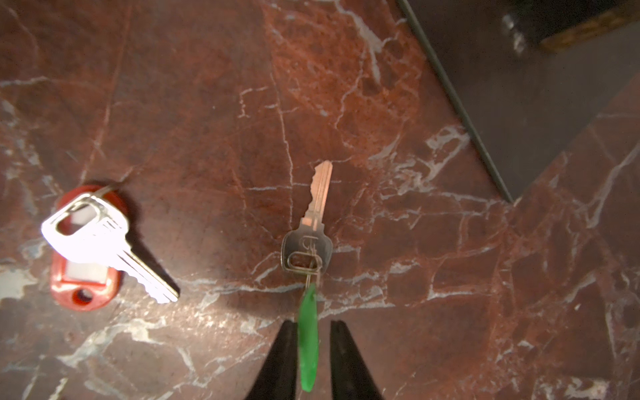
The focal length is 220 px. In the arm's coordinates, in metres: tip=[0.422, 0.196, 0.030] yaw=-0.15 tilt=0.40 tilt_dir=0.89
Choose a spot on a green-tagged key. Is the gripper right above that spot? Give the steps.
Green-tagged key: pixel (309, 242)
Going straight down, the gripper lands at: (310, 317)
Gap right in the picture ≈ 0.002 m
Gap up in the picture ≈ 0.030 m
Picture right, in the arm's axes = (cos(yaw), sin(yaw)) = (cos(-0.15), sin(-0.15)) = (0.989, -0.149)
Picture up, in the arm's axes = (-sin(yaw), cos(yaw)) = (0.149, 0.989)
Move = gap right × picture right + gap up × picture up = 0.002 × (0.989, -0.149) + 0.030 × (0.149, 0.989) = (0.006, 0.029) m
New position = tip + move = (0.422, 0.196) + (0.006, 0.029) = (0.428, 0.225) m
Length of the move = √(0.006² + 0.029²) = 0.030 m
Lined up (within 0.02 m)? 0.030 ≥ 0.02, so no
